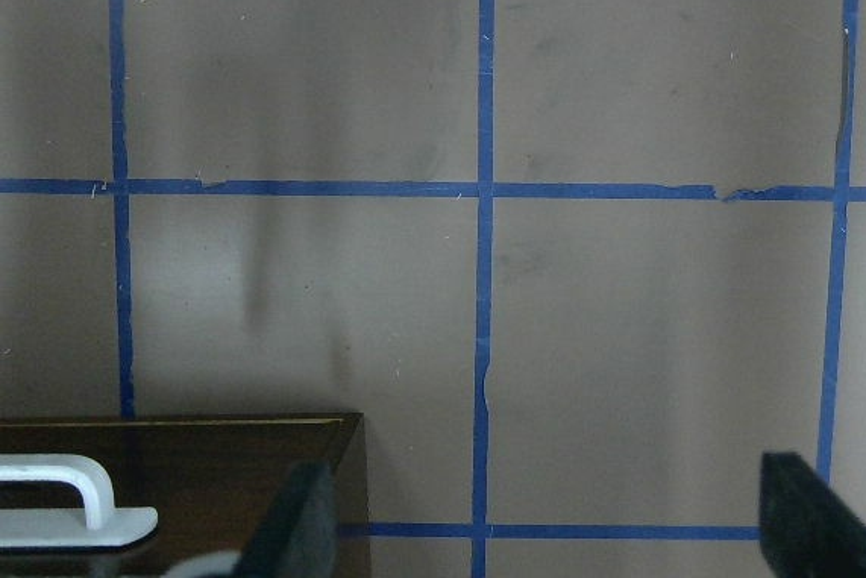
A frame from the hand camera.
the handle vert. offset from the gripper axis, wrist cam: Down by 87 mm
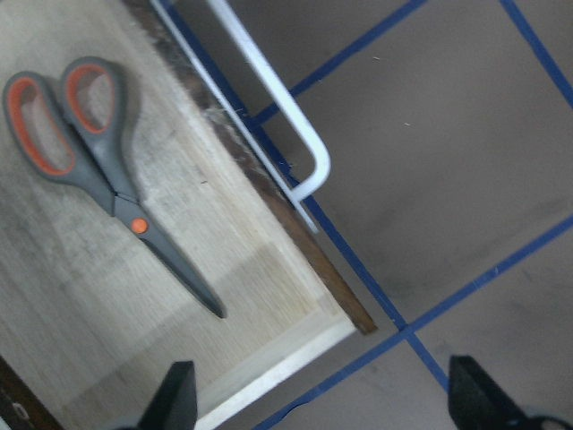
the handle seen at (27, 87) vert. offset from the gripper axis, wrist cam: Up by 128 mm
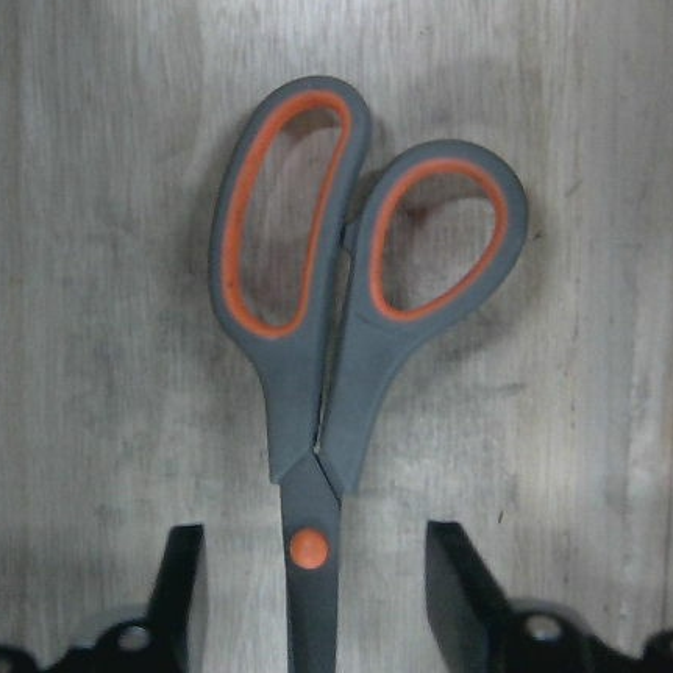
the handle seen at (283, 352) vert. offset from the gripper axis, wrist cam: Up by 40 mm
